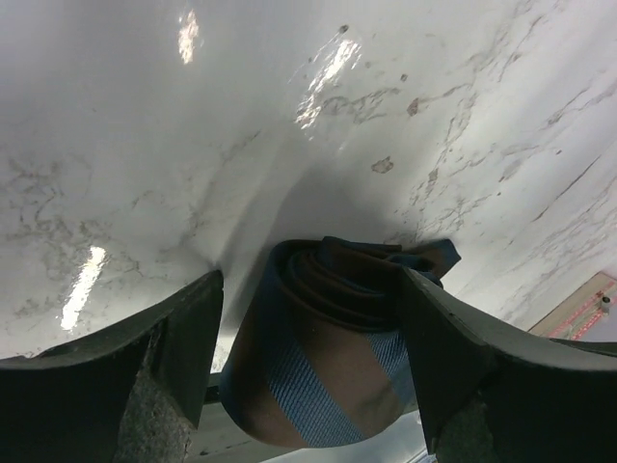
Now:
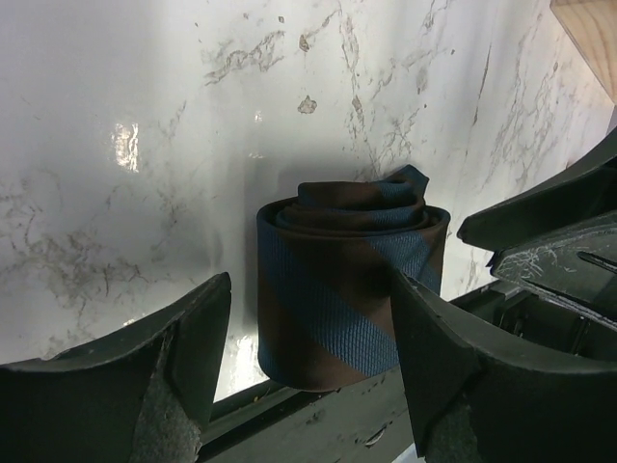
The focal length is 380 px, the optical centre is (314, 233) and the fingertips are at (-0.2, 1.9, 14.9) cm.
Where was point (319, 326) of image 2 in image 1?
[281, 385]
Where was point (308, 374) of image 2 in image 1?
[258, 422]
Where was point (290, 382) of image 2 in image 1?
[237, 417]
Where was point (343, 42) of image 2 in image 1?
[455, 116]
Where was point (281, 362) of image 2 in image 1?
[234, 394]
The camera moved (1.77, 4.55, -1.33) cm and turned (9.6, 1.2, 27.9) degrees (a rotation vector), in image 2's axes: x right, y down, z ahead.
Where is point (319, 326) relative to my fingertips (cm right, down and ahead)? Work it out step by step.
Match in image 1: (281, 385)
Lens distortion: small
With the camera's turn undone = (281, 385) rotated by (-9.6, -1.2, -27.9) degrees = (368, 462)
Parallax in y = 462 - 326 = 136 px
Pixels from centre = 462 - 233 = 229 px
Depth = (focal length × move down - pixels from centre × move ahead) / parallax = (380 × 4.55 - 229 × (-1.33)) / 136 = (1729 - (-304.57)) / 136 = 2033.57 / 136 = 15.0 cm
Right of the camera = (x - centre x) × depth / focal length = (319 - 314) × 15.0 / 380 = 0.2 cm
Down from the camera = (y - centre y) × depth / focal length = (326 - 233) × 15.0 / 380 = 3.7 cm
From the fingertips = (right, down, depth) - fingertips = (0.2, 3.7, 15.0) - (-0.2, 1.9, 14.9) = (0.4, 1.8, 0.1) cm
Would closing now pinch that exact spot? maybe
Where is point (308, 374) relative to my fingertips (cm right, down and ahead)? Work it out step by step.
Match in image 1: (258, 422)
Lens distortion: small
With the camera's turn undone = (258, 422) rotated by (-9.6, -1.2, -27.9) degrees = (366, 514)
Parallax in y = 514 - 374 = 140 px
Pixels from centre = 514 - 233 = 281 px
Depth = (focal length × move down - pixels from centre × move ahead) / parallax = (380 × 4.55 - 281 × (-1.33)) / 140 = (1729 - (-373.73)) / 140 = 2102.73 / 140 = 15.0 cm
Right of the camera = (x - centre x) × depth / focal length = (308 - 314) × 15.0 / 380 = -0.2 cm
Down from the camera = (y - centre y) × depth / focal length = (374 - 233) × 15.0 / 380 = 5.6 cm
From the fingertips = (right, down, depth) - fingertips = (-0.2, 5.6, 15.0) - (-0.2, 1.9, 14.9) = (0.0, 3.7, 0.1) cm
Would closing now pinch that exact spot? no
